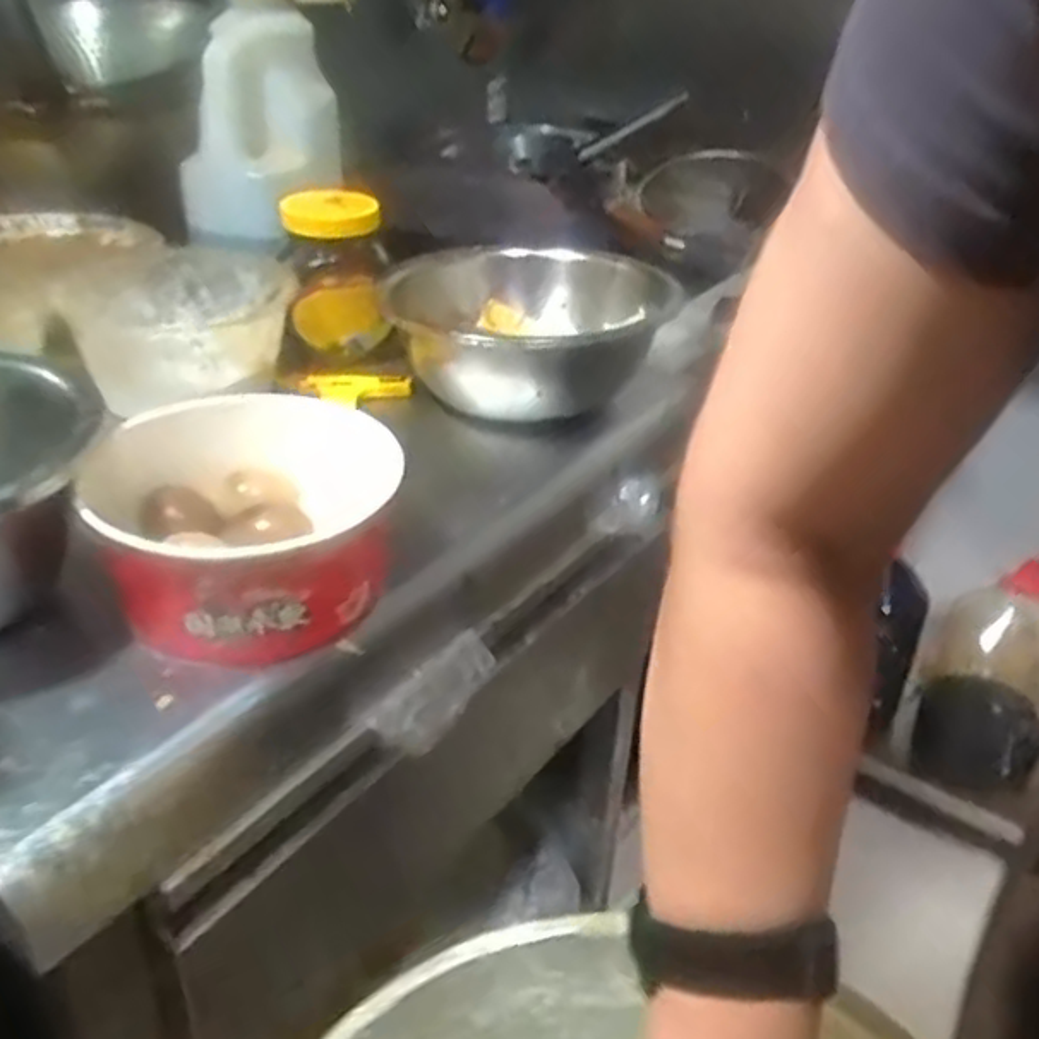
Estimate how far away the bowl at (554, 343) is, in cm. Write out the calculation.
Edge pixels: (382, 299), (683, 299)
Actual size: about 22.2 cm
Apparent size = 683 - 382 = 301 px
Focal length: about 1020 px
Depth = focal length * actual size / apparent size = 1020 * 22.2 / 301 = 75.2 cm
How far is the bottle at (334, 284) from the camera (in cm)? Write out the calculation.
Edge pixels: (331, 188), (348, 359)
Actual size: about 12.9 cm
Apparent size = sqrt((348 - 331)^2 + (359 - 188)^2) = 172 px
Depth = focal length * actual size / apparent size = 1020 * 12.9 / 172 = 76.5 cm
